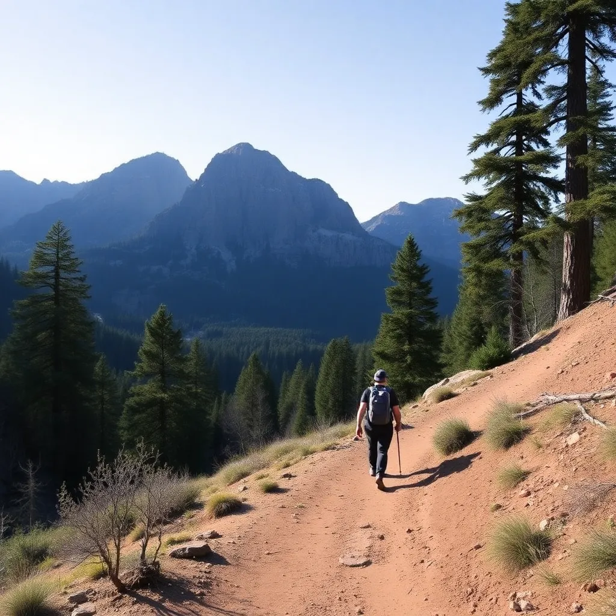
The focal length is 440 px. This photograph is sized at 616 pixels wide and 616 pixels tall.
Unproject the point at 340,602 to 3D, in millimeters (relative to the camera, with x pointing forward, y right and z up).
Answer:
(4422, 320, -2929)

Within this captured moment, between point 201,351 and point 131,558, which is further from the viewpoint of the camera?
point 201,351

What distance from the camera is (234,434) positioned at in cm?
4541

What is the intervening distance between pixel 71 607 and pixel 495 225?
14.9 metres

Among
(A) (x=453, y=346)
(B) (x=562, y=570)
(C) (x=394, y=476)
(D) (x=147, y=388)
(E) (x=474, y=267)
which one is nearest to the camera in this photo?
(B) (x=562, y=570)

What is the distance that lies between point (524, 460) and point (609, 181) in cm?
1899

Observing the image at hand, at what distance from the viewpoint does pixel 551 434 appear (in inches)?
222

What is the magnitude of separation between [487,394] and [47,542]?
394 inches

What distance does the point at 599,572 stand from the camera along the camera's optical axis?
321 centimetres

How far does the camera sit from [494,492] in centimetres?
543

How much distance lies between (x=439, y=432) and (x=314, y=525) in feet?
9.13

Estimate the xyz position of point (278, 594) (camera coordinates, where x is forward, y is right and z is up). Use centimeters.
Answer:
(467, -31, -300)

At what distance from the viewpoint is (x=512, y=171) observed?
14547 millimetres

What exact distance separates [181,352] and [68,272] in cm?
706

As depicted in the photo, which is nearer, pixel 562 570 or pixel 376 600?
pixel 562 570

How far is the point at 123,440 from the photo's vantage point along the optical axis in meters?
23.1

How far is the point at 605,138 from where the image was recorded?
38.2 feet

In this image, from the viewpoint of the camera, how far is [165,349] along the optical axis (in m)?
23.0

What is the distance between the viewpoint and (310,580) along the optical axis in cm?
491

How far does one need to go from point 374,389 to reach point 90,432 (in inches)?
851

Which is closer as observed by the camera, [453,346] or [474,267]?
[474,267]

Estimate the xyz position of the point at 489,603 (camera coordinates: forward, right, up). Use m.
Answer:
(3.75, 1.54, -2.49)

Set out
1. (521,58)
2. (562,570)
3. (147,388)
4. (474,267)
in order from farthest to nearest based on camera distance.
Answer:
(147,388) > (474,267) > (521,58) > (562,570)
